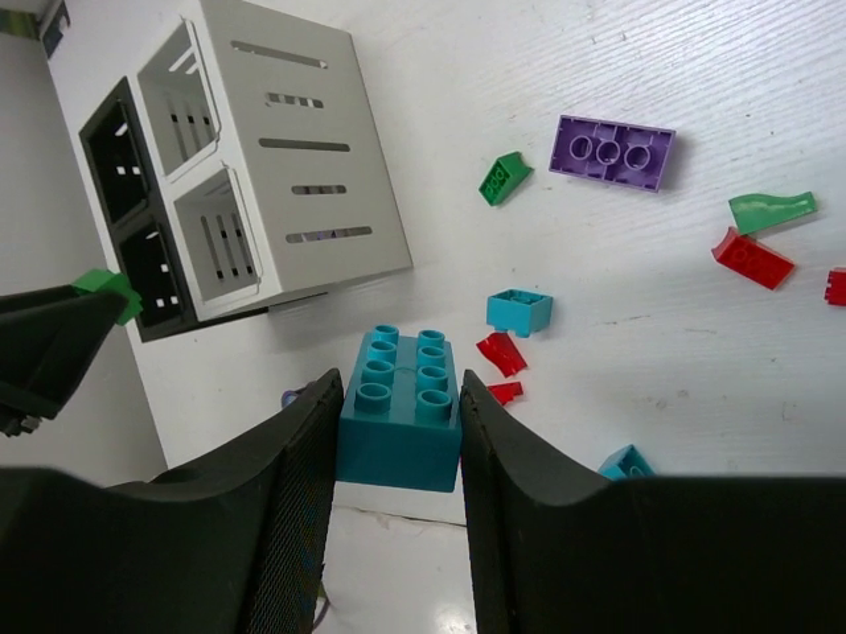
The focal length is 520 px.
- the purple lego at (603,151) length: 6.1 centimetres.
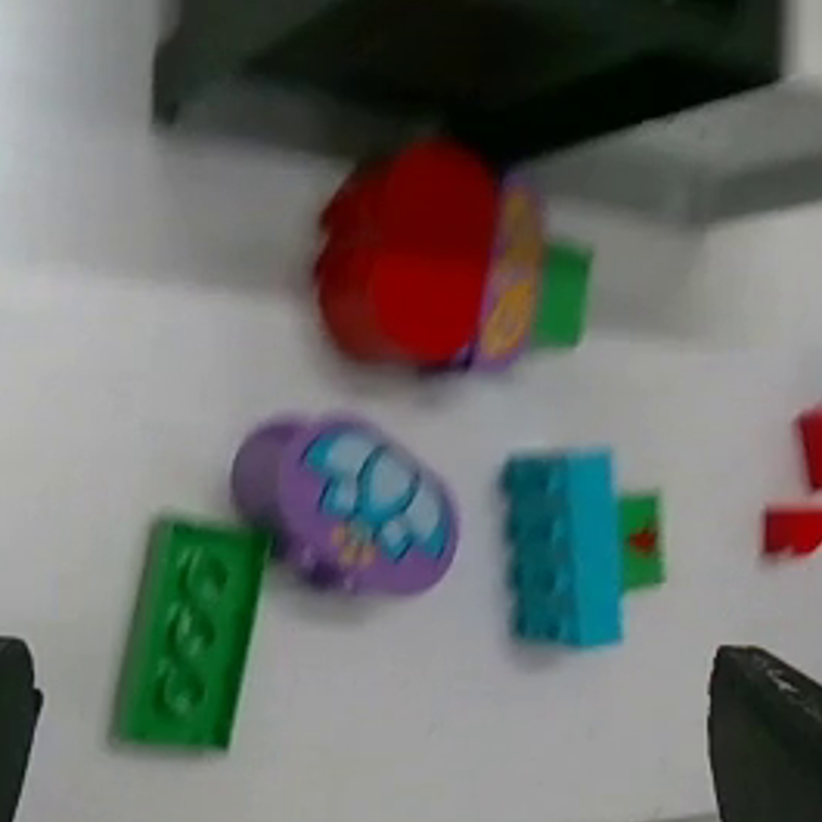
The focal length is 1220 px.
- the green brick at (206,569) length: 6.3 centimetres.
